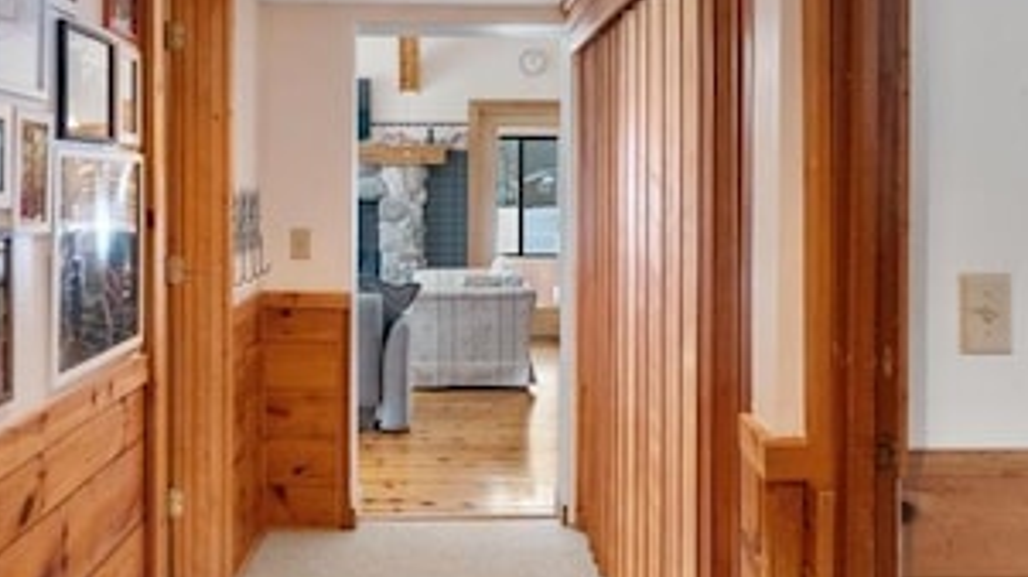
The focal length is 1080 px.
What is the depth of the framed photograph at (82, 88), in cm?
202.0
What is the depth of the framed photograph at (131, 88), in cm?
232.2
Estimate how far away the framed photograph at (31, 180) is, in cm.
180.1
